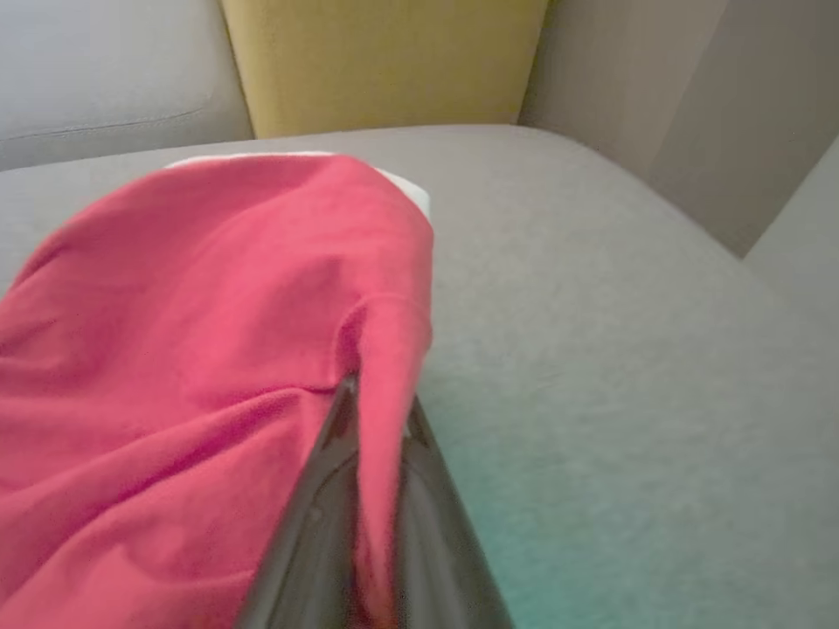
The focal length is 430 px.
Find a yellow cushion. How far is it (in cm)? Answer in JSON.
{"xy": [379, 62], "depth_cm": 40.7}
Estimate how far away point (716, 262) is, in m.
0.253
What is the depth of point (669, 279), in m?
0.240
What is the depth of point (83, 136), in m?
0.434
